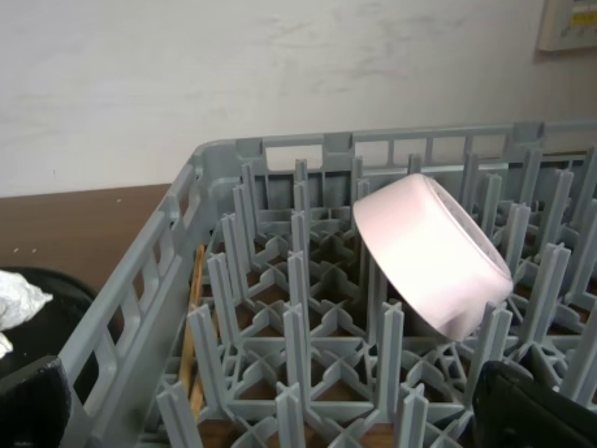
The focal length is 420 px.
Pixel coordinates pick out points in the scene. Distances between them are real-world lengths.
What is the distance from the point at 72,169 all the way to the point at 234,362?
1.536ft

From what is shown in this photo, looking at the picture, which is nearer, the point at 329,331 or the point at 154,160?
the point at 329,331

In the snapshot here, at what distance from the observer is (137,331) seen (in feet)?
0.862

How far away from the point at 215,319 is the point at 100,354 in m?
0.117

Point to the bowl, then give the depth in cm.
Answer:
(435, 257), 26.3 cm

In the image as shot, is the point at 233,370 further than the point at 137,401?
Yes

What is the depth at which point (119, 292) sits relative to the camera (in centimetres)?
24.6

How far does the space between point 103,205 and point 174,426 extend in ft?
1.527

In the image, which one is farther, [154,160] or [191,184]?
[154,160]

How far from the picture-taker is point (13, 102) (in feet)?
1.843

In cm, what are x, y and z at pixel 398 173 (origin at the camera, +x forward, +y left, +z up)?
(47.5, -10.9, 5.5)

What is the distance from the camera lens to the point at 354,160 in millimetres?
472

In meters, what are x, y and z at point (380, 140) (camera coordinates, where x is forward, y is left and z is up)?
(0.465, -0.088, 0.091)

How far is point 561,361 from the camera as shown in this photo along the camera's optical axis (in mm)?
292

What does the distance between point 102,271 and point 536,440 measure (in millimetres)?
443

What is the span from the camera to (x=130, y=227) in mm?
521

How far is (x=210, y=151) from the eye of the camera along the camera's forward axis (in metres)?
0.457

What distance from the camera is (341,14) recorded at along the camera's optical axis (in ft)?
1.780
